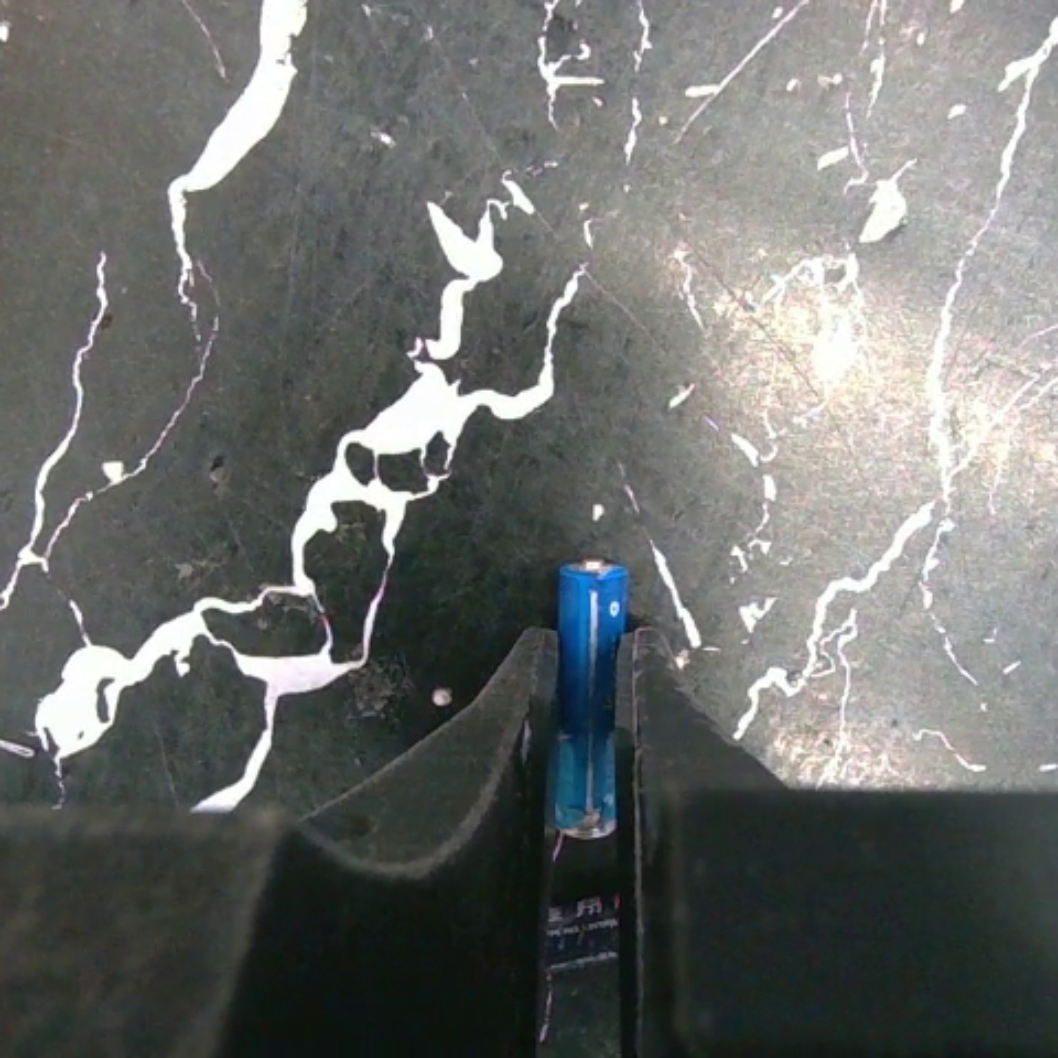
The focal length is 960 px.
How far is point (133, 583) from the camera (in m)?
0.150
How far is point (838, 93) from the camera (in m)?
0.139
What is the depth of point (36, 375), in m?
0.144
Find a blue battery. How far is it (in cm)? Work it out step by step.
Pixel: (589, 627)
Endpoints: (580, 836), (595, 561)
Apparent size = sqrt((595 - 580)**2 + (836 - 561)**2) = 275 px
True size ~ 4.5 cm
Depth = focal length * true size / apparent size = 960 * 4.5 / 275 = 15.7 cm
